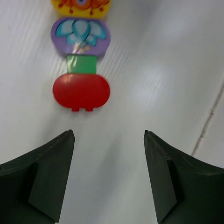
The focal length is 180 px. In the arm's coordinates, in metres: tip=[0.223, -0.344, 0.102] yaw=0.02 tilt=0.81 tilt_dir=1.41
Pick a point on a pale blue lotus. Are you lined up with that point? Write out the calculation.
Pale blue lotus: at (80, 35)
Where the gripper would land if lowered straight down: (98, 120)
Offset right in the image ≈ -0.020 m
Offset up in the image ≈ 0.096 m
Image right, in the arm's axes = (cos(yaw), sin(yaw)) = (cos(0.02), sin(0.02)) = (1.000, 0.020)
Image up, in the arm's axes = (-sin(yaw), cos(yaw)) = (-0.020, 1.000)
Move = offset right × image right + offset up × image up = -0.020 × (1.000, 0.020) + 0.096 × (-0.020, 1.000) = (-0.022, 0.096) m
Target = tip + move = (0.223, -0.344) + (-0.022, 0.096) = (0.201, -0.248) m
Length of the move = √((-0.022)² + 0.096²) = 0.098 m
Lined up (within 0.02 m)? 0.098 ≥ 0.02, so no
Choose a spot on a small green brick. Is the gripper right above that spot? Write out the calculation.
Small green brick: at (81, 63)
Where the gripper would land if lowered straight down: (98, 120)
Offset right in the image ≈ -0.021 m
Offset up in the image ≈ 0.067 m
Image right, in the arm's axes = (cos(yaw), sin(yaw)) = (cos(0.02), sin(0.02)) = (1.000, 0.020)
Image up, in the arm's axes = (-sin(yaw), cos(yaw)) = (-0.020, 1.000)
Move = offset right × image right + offset up × image up = -0.021 × (1.000, 0.020) + 0.067 × (-0.020, 1.000) = (-0.022, 0.067) m
Target = tip + move = (0.223, -0.344) + (-0.022, 0.067) = (0.201, -0.277) m
Length of the move = √((-0.022)² + 0.067²) = 0.071 m
Lined up (within 0.02 m)? 0.071 ≥ 0.02, so no
